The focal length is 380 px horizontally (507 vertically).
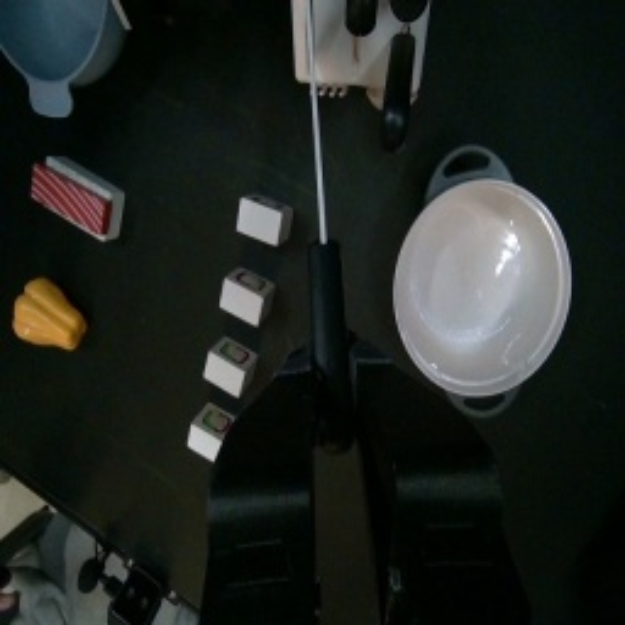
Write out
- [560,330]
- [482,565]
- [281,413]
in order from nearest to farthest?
[482,565]
[281,413]
[560,330]

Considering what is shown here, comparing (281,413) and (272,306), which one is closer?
(281,413)

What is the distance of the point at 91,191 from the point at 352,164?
9.74 inches

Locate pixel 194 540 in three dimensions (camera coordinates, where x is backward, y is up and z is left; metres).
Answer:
(-0.438, -0.195, 0.135)

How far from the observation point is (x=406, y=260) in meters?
0.288

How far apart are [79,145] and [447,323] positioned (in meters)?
0.377

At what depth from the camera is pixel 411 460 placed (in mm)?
75

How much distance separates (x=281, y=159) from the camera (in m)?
0.336

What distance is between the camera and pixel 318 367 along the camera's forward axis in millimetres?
116

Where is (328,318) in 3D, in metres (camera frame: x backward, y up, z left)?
(-0.122, -0.001, -0.005)

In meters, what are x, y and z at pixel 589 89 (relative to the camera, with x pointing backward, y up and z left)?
(-0.275, 0.122, -0.201)

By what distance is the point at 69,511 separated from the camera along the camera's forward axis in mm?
481

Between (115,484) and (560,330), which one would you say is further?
(115,484)

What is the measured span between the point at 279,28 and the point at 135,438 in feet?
1.150

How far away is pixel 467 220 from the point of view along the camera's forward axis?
0.307 meters

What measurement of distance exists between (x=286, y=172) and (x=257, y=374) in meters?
0.148

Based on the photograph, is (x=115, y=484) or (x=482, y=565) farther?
(x=115, y=484)

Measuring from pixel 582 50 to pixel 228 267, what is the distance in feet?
1.012

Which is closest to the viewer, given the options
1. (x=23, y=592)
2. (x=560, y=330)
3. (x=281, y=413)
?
(x=281, y=413)

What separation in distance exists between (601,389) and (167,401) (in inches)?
15.96

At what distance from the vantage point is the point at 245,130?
13.33 inches

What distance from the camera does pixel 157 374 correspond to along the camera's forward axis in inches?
16.03

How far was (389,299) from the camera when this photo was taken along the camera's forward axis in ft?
1.103
